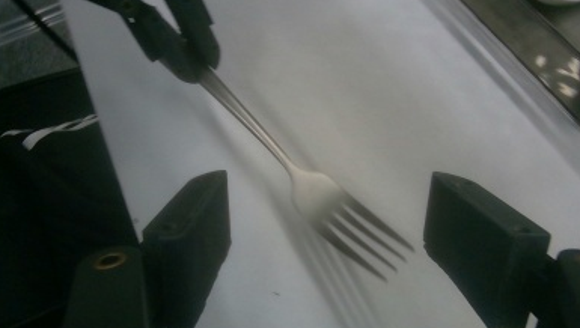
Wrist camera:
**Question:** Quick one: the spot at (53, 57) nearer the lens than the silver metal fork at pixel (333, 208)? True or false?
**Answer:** False.

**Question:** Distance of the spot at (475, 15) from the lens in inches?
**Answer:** 9.0

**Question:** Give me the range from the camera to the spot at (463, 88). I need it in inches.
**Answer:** 8.3

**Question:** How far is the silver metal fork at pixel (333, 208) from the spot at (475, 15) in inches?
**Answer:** 6.8

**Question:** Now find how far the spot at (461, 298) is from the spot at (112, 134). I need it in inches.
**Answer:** 8.8

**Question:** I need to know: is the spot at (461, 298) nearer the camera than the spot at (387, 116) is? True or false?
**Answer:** True.

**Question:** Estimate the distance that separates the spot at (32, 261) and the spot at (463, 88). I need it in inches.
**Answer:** 11.7

